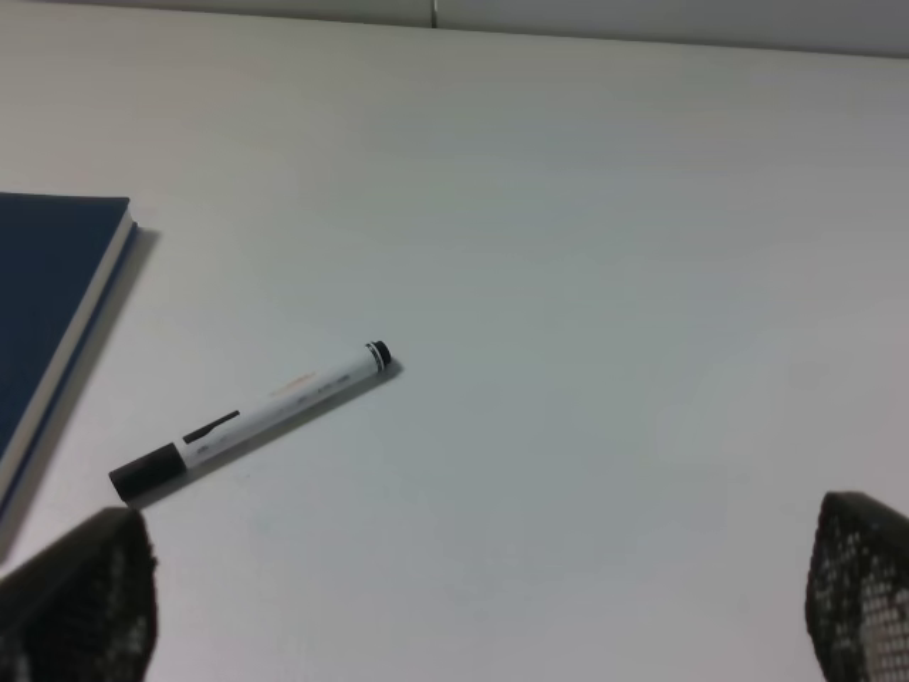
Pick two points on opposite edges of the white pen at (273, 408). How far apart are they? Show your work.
Physical span ~ 14.2 cm
Edge pixels: (116, 488), (388, 351)
Span in pixels = sqrt((388 - 116)**2 + (488 - 351)**2) = 305 px
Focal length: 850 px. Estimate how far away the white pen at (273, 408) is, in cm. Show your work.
Distance from the camera = focal length * physical span / span in pixels = 850 * 14.2 / 305 = 39.6 cm
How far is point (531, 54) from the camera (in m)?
0.641
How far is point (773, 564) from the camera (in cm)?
37.4
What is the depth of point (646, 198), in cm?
53.4
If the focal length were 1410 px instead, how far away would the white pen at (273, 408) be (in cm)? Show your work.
Distance from the camera = focal length * physical span / span in pixels = 1410 * 14.2 / 305 = 65.6 cm
